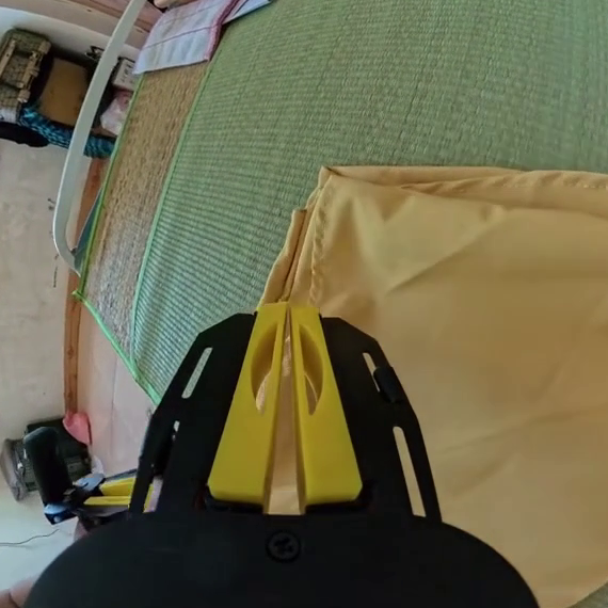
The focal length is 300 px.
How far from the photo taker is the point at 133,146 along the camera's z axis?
43.3 cm

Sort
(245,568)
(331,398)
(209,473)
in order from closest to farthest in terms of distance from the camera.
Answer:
(245,568), (209,473), (331,398)

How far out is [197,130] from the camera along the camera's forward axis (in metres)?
0.323

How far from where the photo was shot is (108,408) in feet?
6.119

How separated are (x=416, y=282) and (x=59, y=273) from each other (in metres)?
2.772

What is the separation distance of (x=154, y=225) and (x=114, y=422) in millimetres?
2092

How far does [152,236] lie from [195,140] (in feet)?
0.450

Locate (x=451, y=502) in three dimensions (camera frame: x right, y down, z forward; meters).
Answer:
(0.093, 0.121, 0.149)

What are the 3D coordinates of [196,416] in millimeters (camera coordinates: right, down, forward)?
(-28, 29, 71)

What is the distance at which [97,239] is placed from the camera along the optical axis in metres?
0.487

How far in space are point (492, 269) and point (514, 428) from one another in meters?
0.089

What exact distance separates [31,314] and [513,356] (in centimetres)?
297.1

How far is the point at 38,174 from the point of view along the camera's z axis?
61.67 inches

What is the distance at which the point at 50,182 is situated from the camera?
166.4 cm

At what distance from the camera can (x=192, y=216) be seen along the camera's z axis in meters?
0.313

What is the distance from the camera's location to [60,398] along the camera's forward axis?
2.353m

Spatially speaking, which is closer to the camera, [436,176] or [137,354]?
[436,176]

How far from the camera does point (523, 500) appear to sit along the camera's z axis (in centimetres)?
12.4

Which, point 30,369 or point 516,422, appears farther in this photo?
point 30,369

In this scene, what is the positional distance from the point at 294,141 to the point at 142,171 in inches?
11.82

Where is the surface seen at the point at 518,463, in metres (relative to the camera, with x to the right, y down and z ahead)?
(0.122, 0.087, 0.130)

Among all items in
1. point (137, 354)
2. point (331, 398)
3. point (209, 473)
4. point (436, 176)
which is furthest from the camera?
point (137, 354)

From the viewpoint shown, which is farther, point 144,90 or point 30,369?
point 30,369
